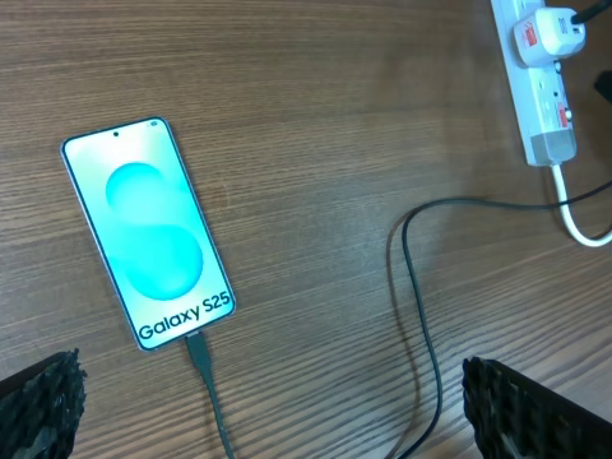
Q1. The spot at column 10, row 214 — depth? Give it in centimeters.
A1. 23.9 centimeters

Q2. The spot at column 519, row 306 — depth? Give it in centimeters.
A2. 42.8 centimeters

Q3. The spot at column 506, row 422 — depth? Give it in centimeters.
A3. 8.6 centimeters

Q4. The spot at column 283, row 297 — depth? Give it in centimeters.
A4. 31.3 centimeters

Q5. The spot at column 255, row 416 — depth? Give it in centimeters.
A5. 29.5 centimeters

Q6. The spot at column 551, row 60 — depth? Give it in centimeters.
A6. 42.7 centimeters

